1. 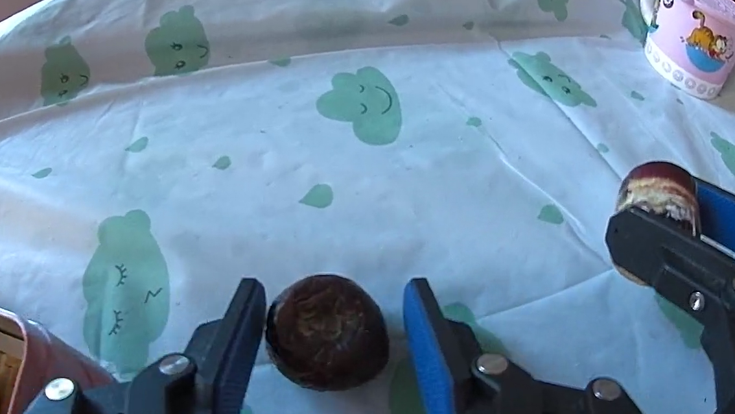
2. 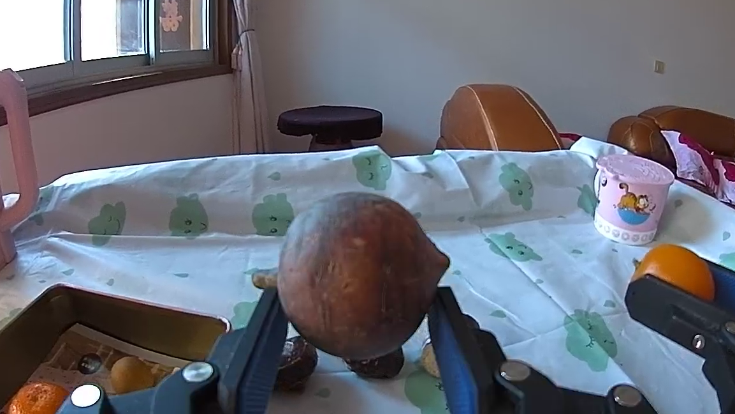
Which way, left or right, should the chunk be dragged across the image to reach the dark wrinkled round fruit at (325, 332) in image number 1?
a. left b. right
a

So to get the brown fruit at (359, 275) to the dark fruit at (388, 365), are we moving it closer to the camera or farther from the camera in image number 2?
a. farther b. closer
a

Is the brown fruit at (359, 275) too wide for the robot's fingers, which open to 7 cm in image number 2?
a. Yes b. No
b

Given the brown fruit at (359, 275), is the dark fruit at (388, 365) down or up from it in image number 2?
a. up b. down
b

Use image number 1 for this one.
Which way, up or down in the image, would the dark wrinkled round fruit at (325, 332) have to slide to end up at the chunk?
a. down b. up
b

